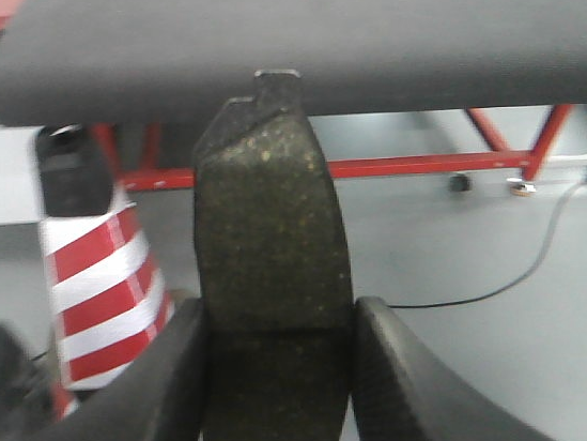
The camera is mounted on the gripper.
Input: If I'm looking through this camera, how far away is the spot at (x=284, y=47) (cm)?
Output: approx. 69.5cm
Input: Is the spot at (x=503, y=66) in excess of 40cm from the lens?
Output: yes
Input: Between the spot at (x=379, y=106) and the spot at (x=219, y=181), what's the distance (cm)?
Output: approx. 63.4cm
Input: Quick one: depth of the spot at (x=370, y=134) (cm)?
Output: approx. 200.6cm
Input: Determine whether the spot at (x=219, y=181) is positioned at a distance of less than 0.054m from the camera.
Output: no
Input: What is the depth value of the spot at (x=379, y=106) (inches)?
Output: approx. 28.2in
